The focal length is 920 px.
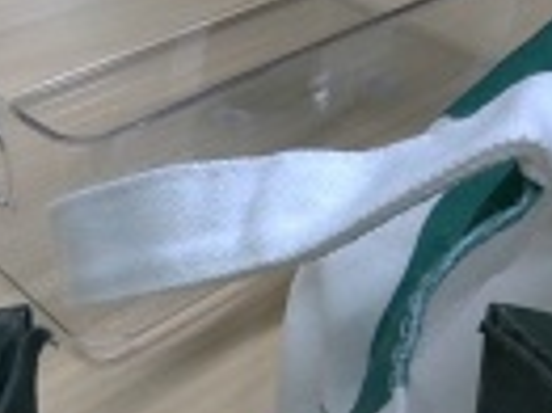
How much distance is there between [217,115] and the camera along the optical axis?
0.848 feet

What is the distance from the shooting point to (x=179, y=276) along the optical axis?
16.4 centimetres

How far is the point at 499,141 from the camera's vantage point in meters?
0.135

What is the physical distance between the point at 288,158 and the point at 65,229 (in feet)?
0.169

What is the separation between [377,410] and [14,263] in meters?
0.213

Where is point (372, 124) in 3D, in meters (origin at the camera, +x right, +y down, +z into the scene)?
(0.034, -0.028, 0.338)

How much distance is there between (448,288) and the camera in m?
0.119

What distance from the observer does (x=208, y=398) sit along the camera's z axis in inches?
10.19

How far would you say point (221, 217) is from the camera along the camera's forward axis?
163mm

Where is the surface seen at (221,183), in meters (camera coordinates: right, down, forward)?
(-0.010, -0.004, 0.165)

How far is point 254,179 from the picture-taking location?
0.164 m

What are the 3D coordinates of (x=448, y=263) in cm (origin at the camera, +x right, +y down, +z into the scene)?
(2.1, 0.7, 11.8)

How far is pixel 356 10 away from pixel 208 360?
0.257 m

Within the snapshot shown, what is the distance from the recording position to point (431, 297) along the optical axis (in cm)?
11.2

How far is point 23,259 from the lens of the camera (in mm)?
299

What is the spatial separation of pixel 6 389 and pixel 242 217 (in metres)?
0.083
